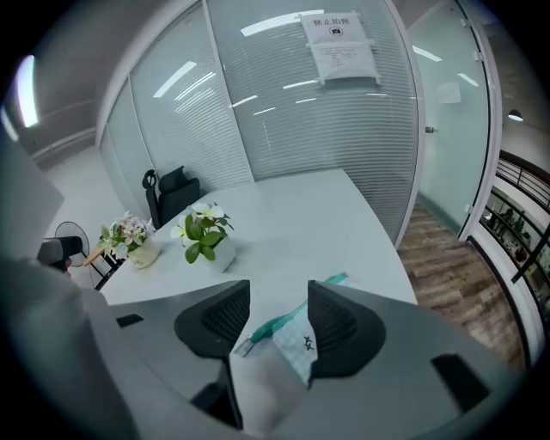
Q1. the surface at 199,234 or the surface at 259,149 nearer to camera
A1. the surface at 199,234

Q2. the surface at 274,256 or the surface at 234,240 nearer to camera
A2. the surface at 274,256

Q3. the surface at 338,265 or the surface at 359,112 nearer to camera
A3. the surface at 338,265

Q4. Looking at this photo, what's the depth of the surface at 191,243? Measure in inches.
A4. 8.3 in

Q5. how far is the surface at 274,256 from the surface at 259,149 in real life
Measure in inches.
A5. 28.1 in

